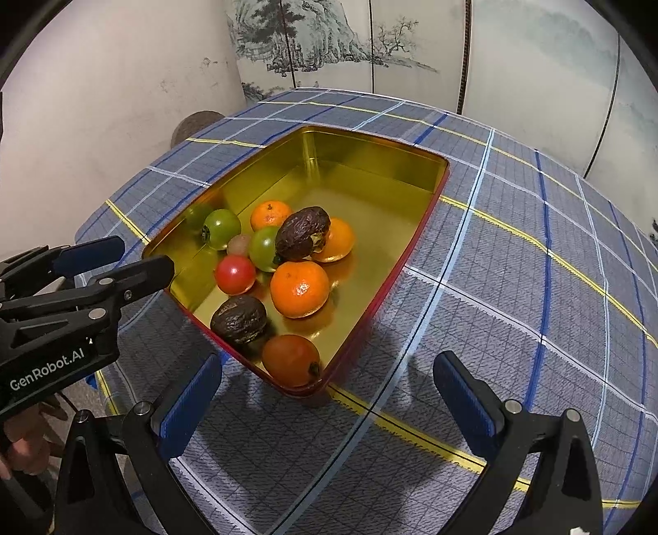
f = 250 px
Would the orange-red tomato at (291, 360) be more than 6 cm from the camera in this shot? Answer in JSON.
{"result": true}
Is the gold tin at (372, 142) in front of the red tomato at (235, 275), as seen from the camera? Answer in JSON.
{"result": false}
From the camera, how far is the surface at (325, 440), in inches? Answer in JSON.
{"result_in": 5.1}
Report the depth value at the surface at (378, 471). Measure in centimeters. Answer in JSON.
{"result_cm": 11.5}
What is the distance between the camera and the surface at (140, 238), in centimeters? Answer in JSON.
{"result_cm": 25.4}
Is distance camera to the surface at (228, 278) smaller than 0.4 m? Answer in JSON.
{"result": true}
